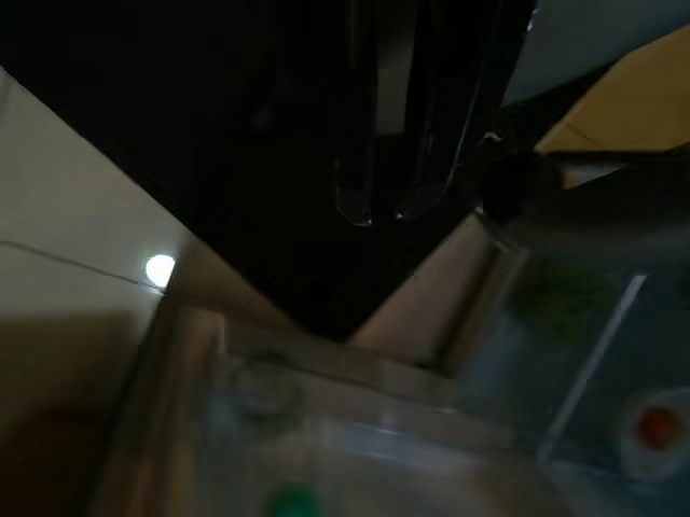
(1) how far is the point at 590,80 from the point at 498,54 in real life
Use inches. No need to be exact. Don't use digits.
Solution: thirty-six inches
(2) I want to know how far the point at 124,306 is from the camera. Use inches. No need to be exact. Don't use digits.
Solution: twenty-seven inches
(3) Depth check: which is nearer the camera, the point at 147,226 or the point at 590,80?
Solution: the point at 147,226
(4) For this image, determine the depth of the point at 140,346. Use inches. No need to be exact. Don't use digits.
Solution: twenty-eight inches
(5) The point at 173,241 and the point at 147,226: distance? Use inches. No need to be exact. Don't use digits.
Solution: two inches
